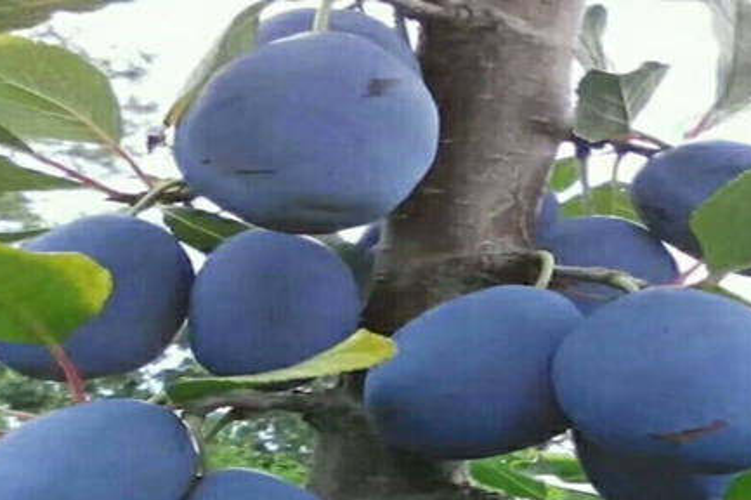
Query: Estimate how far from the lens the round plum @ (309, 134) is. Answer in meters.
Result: 0.434 m
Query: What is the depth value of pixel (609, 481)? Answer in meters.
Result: 0.462 m
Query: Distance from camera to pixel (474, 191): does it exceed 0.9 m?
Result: No
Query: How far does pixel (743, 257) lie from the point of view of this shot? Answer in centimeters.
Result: 47.1 cm
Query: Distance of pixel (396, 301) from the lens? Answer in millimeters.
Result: 495 mm
